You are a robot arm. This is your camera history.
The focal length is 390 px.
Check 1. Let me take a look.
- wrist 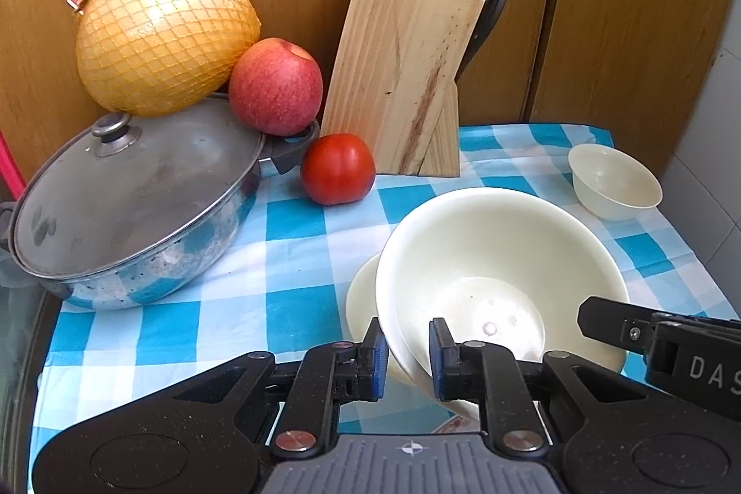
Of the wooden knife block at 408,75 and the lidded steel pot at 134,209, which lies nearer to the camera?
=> lidded steel pot
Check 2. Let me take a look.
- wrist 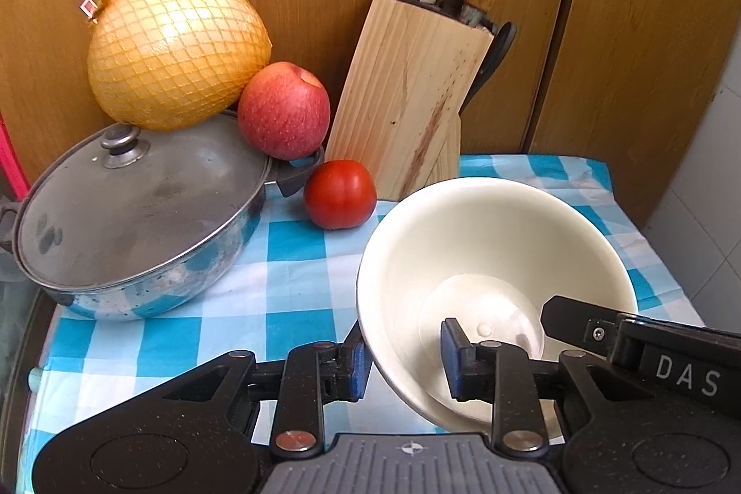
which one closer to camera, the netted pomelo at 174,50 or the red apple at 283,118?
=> netted pomelo
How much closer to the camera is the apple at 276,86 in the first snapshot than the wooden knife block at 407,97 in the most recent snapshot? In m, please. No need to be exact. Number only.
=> 0.07
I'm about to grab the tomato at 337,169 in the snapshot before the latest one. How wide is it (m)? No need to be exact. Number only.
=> 0.07
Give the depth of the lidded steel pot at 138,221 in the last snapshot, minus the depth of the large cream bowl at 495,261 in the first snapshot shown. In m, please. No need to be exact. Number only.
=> 0.03
